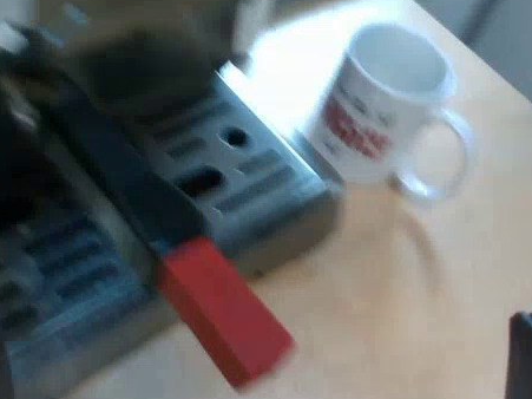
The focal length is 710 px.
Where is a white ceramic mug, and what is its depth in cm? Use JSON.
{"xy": [370, 95], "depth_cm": 43.4}
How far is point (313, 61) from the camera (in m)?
0.588
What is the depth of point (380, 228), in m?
0.502
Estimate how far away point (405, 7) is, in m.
0.671
